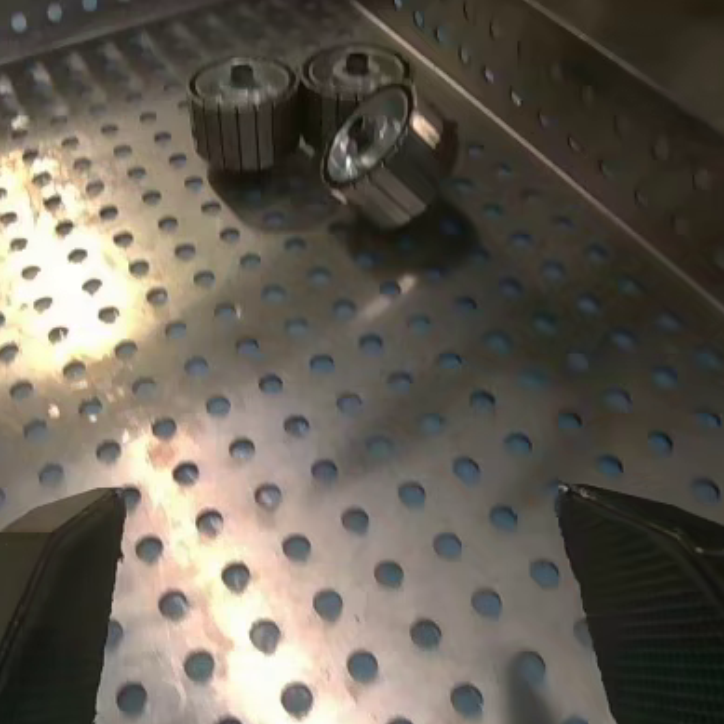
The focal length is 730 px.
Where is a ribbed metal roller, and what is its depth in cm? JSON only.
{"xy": [246, 93], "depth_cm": 24.0}
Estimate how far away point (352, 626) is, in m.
0.169
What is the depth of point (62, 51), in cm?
31.0
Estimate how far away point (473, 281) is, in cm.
22.8
